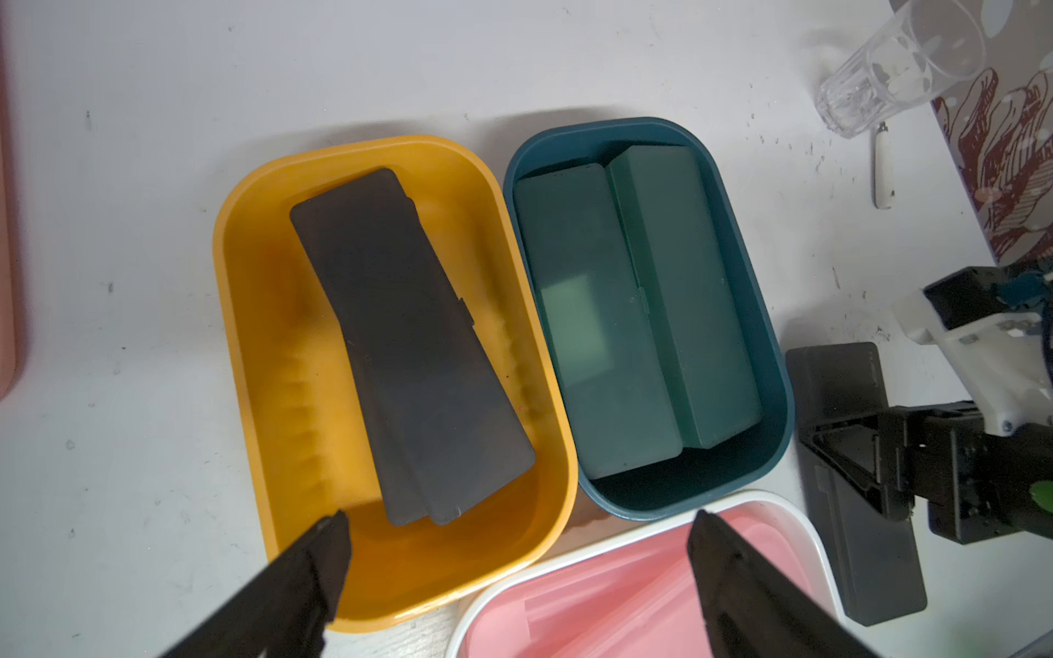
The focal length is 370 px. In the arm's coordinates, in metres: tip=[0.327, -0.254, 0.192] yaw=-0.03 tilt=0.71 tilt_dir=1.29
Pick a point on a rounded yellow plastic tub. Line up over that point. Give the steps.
Rounded yellow plastic tub: pixel (251, 341)
Spot straight below the gripper: (477, 463)
Error right in the picture: about -0.124 m
Error up in the picture: about 0.061 m
Picture right, in the arm's axes = (cos(yaw), sin(yaw)) = (cos(-0.03), sin(-0.03)) = (1.000, -0.030)
Picture up, in the arm's axes = (-sin(yaw), cos(yaw)) = (0.030, 1.000)
Move = error right * picture right + error up * picture up = -0.124 * (1.000, -0.030) + 0.061 * (0.030, 1.000) = (-0.122, 0.065) m
Goal = tip + move = (0.327, -0.254) + (-0.122, 0.065) = (0.205, -0.189) m
Length of the move = sqrt((-0.122)^2 + 0.065^2) = 0.138 m
Already lined up (within 0.02 m)? 0.138 >= 0.02, so no
